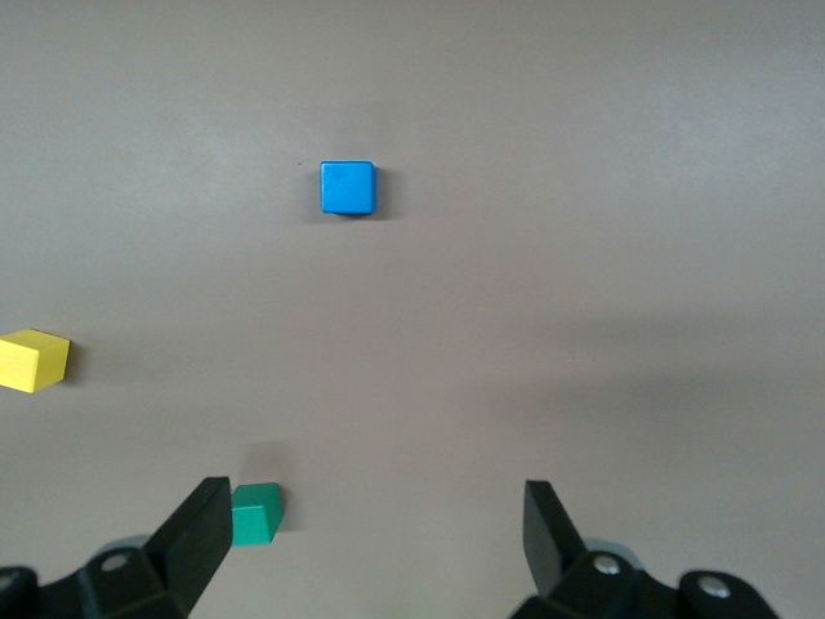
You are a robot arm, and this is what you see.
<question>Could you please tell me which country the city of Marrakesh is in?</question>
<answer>Marrakesh is in Morocco.</answer>
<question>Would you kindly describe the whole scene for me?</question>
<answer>Three small blocks, one blue, one yellow and one teal green, are spread out on a plain greyish surface. Two black gripper fingers reach in from the bottom of the view, and the yellow block is partly cut off at the left edge.</answer>
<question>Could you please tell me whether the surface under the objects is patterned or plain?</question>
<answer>The surface looks plain, with only soft shadows and patches of light across it.</answer>
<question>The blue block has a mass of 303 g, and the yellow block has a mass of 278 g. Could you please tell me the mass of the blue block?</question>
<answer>It is 303 g.</answer>
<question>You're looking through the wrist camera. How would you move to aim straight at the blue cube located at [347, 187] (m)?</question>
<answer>left by 0.052, up by 0.141</answer>
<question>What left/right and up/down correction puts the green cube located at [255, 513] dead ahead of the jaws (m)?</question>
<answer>left by 0.162, down by 0.207</answer>
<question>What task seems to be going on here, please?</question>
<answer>It isn't certain, but the gripper may be about to pick up or move one of the small blocks.</answer>
